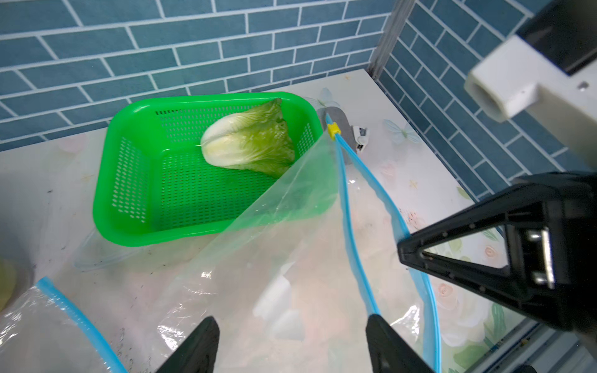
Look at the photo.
The cabbage seen at (247, 141), left of the hand or right of it? Answer: left
The green basket seen at (164, 197), left of the hand or right of it? Answer: left
How much does the wrist need to advance for the fingertips to be even with the cabbage seen at (247, 141) in mm? Roughly is fine. Answer: 325 millimeters
What is the depth value of the green basket seen at (164, 197) in mm? Roughly is fine. Answer: 410 millimeters
